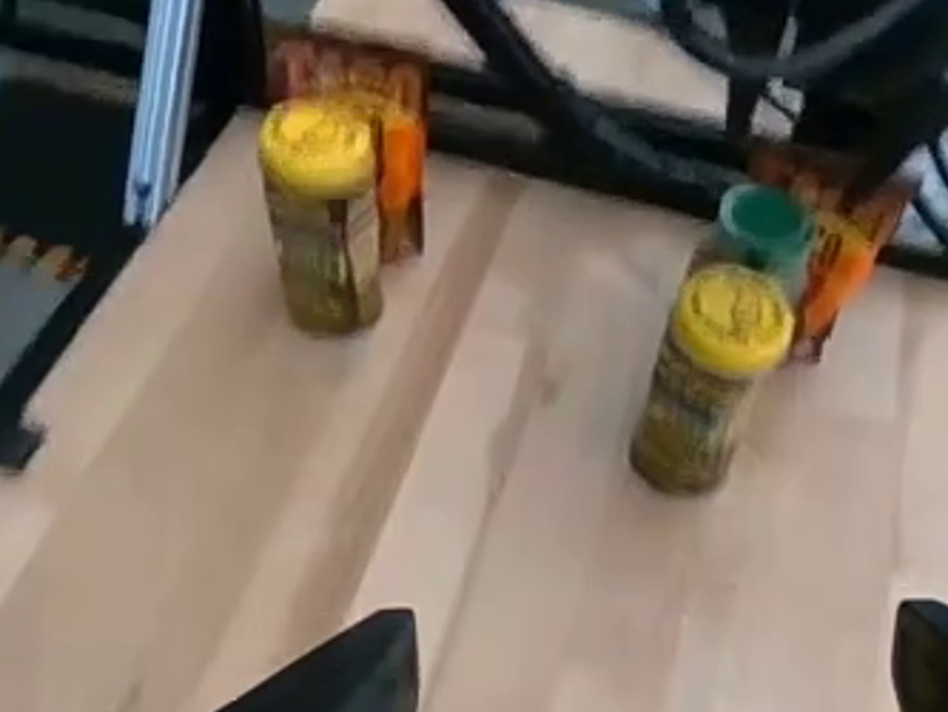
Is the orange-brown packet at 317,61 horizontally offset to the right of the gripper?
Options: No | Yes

No

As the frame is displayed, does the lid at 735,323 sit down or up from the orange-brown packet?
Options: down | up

down

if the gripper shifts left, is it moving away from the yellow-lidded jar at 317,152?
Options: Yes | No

No

